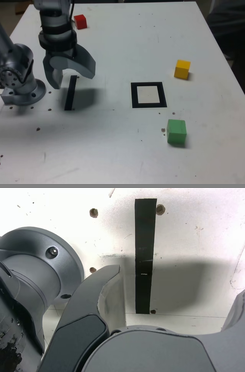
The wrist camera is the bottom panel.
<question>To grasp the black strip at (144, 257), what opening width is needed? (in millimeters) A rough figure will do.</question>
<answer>20 mm</answer>
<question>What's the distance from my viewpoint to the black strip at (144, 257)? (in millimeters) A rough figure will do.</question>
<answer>169 mm</answer>
